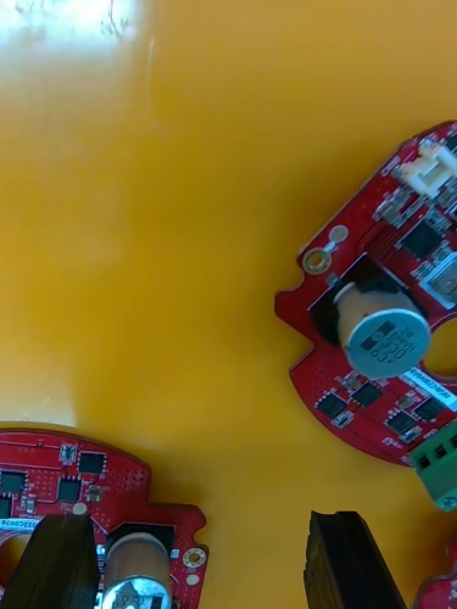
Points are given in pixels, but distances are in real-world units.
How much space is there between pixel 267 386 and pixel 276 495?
0.115 feet

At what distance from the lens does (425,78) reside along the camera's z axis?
9.6 centimetres

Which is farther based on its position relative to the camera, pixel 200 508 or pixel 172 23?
pixel 200 508

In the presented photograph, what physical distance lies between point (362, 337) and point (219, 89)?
5.4 centimetres

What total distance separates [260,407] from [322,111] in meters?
0.069

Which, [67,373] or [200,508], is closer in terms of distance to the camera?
[67,373]

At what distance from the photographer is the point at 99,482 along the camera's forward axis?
11.7 centimetres

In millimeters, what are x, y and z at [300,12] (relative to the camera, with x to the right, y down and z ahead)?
(13, -54, 88)

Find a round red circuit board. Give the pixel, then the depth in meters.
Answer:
(23,491), 0.114 meters

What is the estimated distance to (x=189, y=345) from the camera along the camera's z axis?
0.364ft

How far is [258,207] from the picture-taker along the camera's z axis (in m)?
0.101

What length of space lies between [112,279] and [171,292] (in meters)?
0.013

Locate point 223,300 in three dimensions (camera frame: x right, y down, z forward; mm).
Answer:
(-1, -1, 108)

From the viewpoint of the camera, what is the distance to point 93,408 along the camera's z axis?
11.4cm

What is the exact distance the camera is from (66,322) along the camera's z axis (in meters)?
0.105

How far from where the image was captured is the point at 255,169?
0.098 m

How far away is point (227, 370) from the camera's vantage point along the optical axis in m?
0.115
